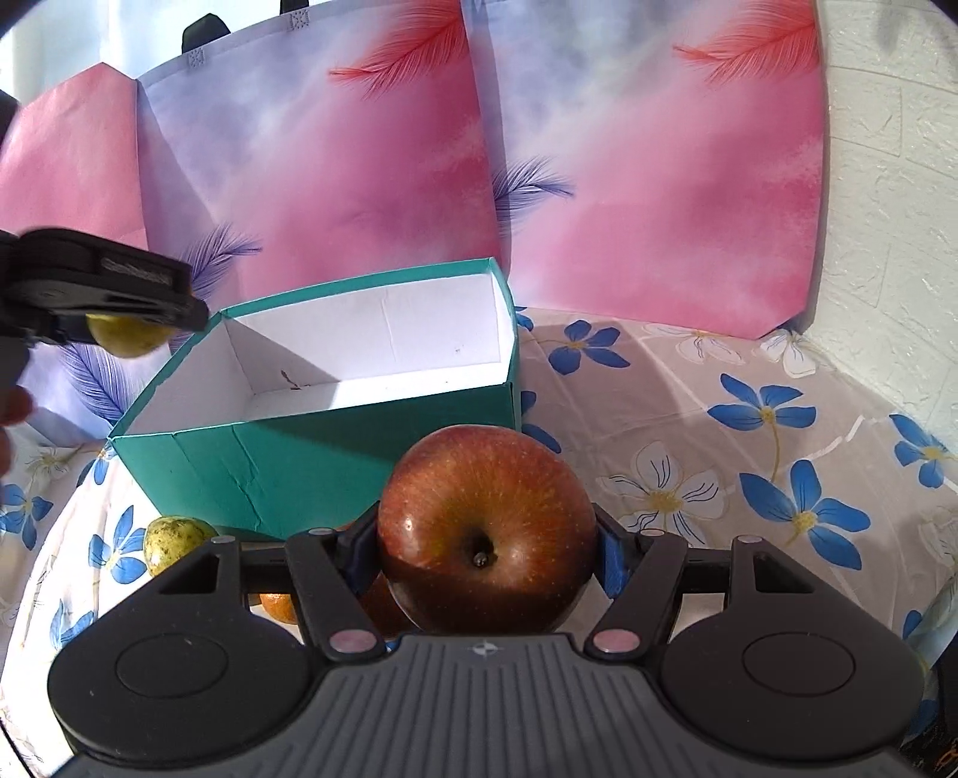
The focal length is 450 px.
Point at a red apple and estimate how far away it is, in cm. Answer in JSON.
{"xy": [487, 533], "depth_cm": 10.0}
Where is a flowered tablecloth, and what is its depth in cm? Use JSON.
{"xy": [719, 443], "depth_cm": 30.9}
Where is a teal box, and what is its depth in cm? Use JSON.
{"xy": [312, 473], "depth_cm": 23.2}
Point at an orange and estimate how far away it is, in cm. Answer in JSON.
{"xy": [280, 606], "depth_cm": 20.9}
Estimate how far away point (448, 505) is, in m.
0.10
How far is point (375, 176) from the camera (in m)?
0.41
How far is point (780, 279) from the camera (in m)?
0.37
